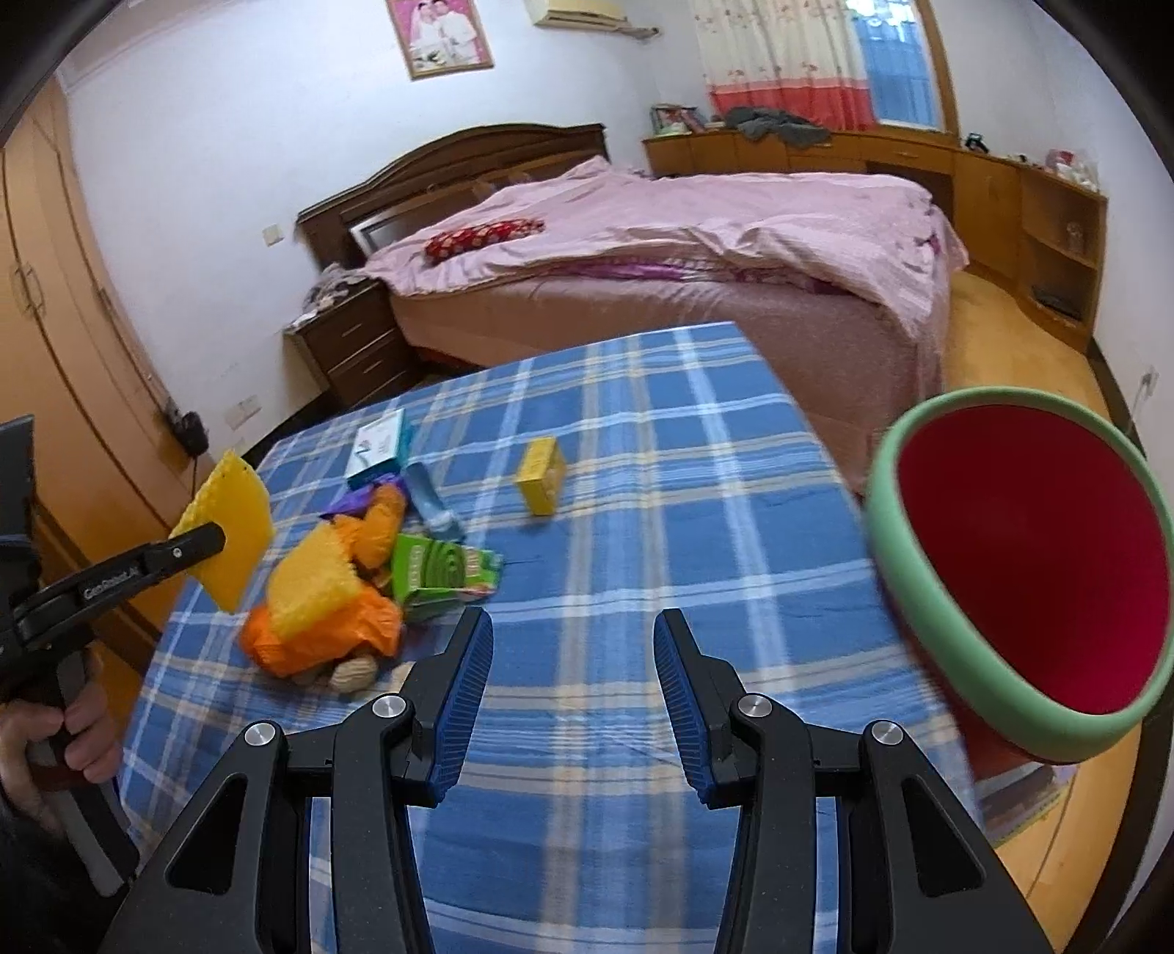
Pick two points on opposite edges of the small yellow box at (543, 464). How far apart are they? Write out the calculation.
Actual size: about 4.7 cm
Opposite edges: (530, 511), (551, 437)
Size in pixels = sqrt((551 - 530)^2 + (511 - 437)^2) = 77 px
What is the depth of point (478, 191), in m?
1.959
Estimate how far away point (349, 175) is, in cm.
154.6
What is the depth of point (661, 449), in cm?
28.3
